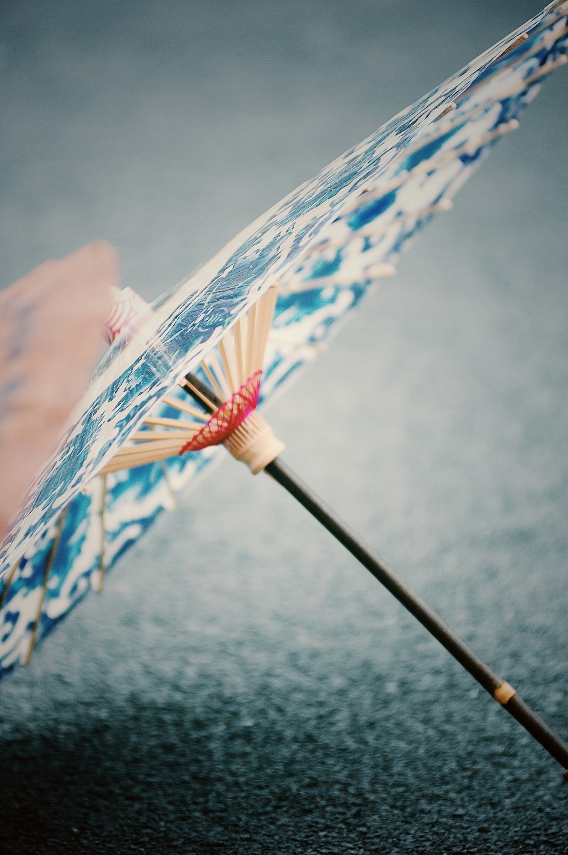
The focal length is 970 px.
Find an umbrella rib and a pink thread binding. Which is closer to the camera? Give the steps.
Umbrella rib: pixel (103, 536), depth ≈ 99.6 cm
Pink thread binding: pixel (228, 416), depth ≈ 78.1 cm
Depths: 78.1 < 99.6
Answer: pink thread binding
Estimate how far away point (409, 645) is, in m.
1.174
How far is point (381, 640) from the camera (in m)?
1.188
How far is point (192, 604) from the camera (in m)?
1.306
